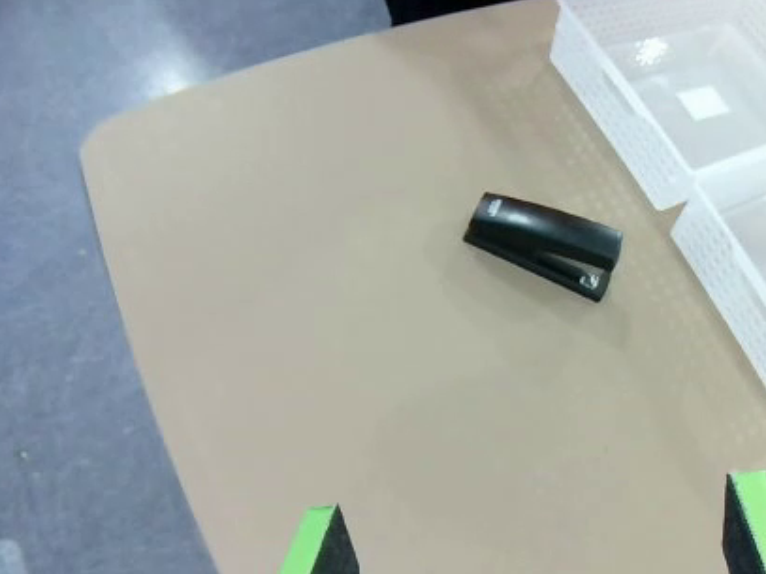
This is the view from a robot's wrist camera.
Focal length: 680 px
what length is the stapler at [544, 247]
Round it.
11 cm
